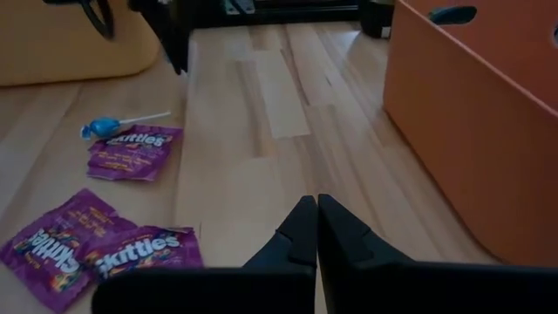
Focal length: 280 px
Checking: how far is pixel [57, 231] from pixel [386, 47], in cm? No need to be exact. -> about 48 centimeters
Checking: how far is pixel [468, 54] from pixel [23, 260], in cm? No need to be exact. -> about 33 centimeters
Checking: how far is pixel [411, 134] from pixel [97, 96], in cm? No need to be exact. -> about 37 centimeters
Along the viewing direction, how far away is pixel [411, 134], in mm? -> about 279 millimeters
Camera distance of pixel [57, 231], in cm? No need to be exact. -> about 21 centimeters
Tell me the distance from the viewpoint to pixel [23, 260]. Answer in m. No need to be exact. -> about 0.20 meters
